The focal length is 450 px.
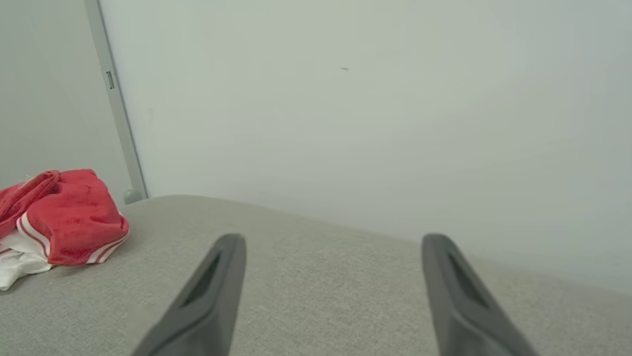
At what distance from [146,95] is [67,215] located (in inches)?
23.37

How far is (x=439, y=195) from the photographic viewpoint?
25.19 inches

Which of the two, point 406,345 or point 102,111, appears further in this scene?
point 102,111

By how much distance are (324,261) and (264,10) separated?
469mm

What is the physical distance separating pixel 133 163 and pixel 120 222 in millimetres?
654

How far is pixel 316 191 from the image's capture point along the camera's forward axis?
0.784 meters

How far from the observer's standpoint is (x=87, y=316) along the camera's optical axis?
14.78 inches

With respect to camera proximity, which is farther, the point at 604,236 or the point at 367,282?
the point at 604,236

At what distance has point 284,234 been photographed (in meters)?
0.513

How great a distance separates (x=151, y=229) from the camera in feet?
1.821

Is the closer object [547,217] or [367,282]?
[367,282]

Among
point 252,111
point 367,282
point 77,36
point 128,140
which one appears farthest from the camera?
point 128,140

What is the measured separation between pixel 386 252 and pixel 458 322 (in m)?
0.385

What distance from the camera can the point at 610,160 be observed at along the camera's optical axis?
496mm

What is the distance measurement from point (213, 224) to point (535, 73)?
0.423 metres

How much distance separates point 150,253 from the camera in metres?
0.481

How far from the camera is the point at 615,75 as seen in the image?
18.62 inches

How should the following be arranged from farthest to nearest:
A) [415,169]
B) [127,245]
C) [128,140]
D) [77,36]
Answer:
[128,140]
[77,36]
[415,169]
[127,245]

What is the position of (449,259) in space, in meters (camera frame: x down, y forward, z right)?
(0.017, 0.095, 0.029)

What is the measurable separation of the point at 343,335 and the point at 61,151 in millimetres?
872

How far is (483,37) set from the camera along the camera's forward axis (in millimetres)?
546

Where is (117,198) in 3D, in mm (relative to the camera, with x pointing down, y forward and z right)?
(48, 1068, -470)

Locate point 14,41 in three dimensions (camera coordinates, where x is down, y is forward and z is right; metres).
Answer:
(-0.255, 0.866, -0.567)
